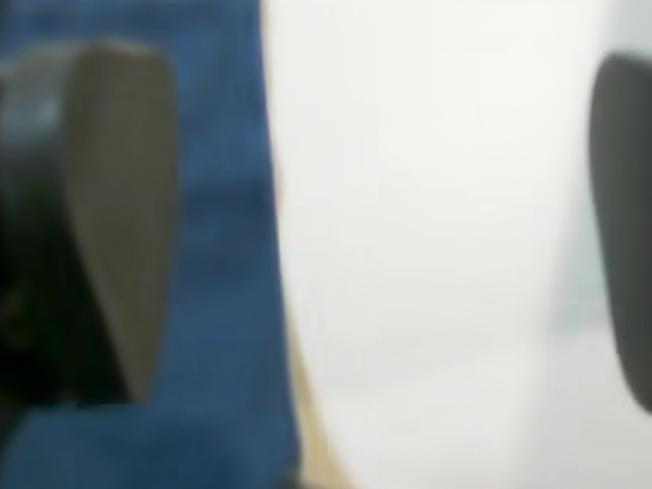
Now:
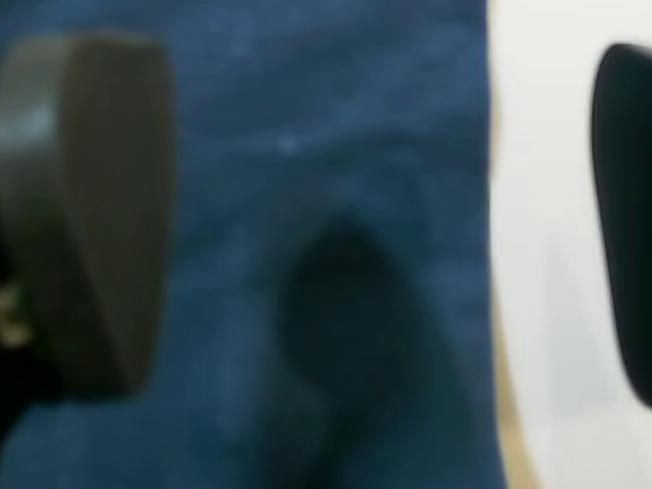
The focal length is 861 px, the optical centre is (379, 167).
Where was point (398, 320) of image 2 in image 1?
[217, 319]
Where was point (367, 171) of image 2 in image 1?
[191, 216]
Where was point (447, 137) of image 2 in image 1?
[246, 191]
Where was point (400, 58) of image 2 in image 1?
[211, 140]
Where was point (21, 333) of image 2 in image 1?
on the gripper
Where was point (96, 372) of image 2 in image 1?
on the gripper
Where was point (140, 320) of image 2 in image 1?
on the gripper
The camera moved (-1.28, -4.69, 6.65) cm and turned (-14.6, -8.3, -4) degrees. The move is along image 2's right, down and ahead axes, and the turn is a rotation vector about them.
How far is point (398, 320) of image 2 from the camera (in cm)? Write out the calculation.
Match in image 1: (217, 319)
Lens distortion: small
Without the rotation = (217, 319) rotated by (14.6, 8.3, 4) degrees = (343, 90)
Shift in y = 90 - 320 = -230 px
Pixels from centre = 90 - 167 = -77 px
Depth = (focal length * move down - pixels from centre * move ahead) / shift = (861 * (-4.69) - (-77) * 6.65) / (-230) = (-4038.09 - (-512.05)) / (-230) = -3526.04 / (-230) = 15.3 cm
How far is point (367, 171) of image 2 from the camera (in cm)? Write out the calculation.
Match in image 1: (191, 216)
Lens distortion: small
Without the rotation = (191, 216) rotated by (14.6, 8.3, 4) degrees = (321, -14)
Shift in y = -14 - 171 = -185 px
Pixels from centre = -14 - 167 = -181 px
Depth = (focal length * move down - pixels from centre * move ahead) / shift = (861 * (-4.69) - (-181) * 6.65) / (-185) = (-4038.09 - (-1203.65)) / (-185) = -2834.44 / (-185) = 15.3 cm
